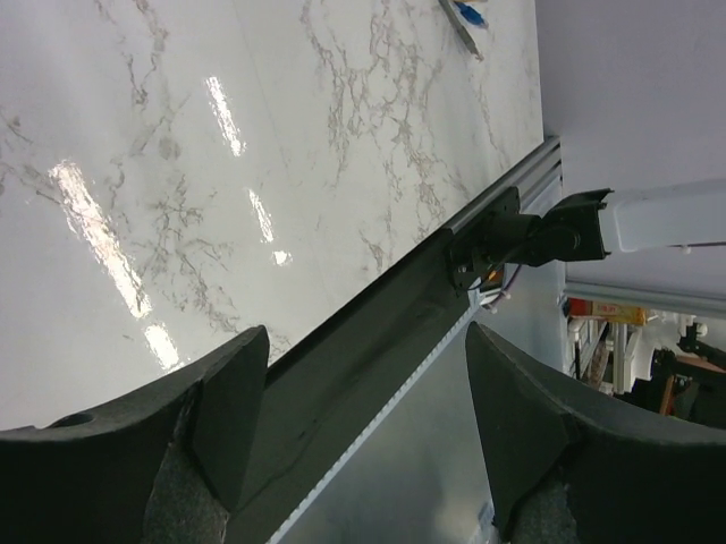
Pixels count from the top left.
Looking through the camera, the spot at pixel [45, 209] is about 216 mm away.
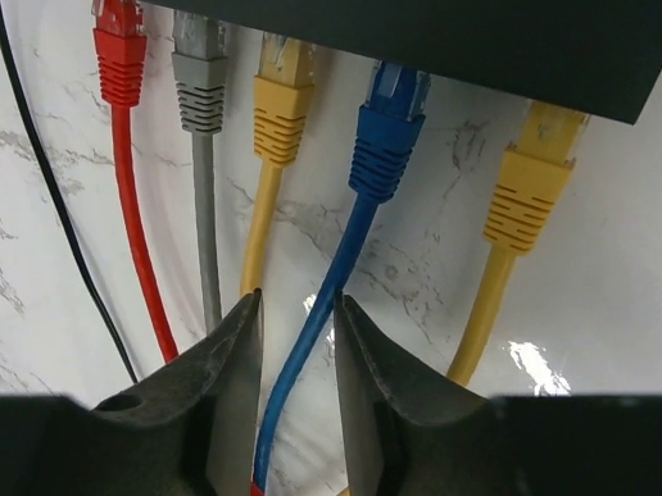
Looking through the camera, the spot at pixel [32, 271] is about 244 mm away.
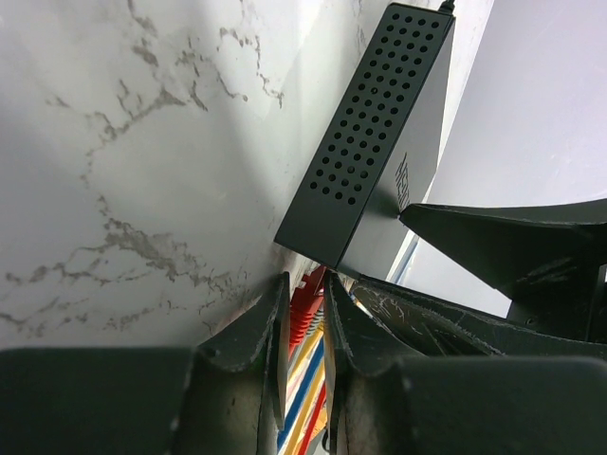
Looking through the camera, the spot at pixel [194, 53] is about 68 mm away.
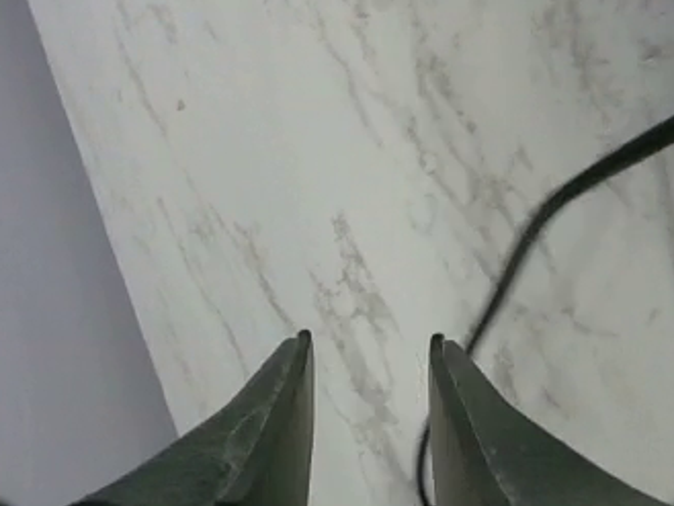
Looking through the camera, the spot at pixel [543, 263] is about 208 mm away.
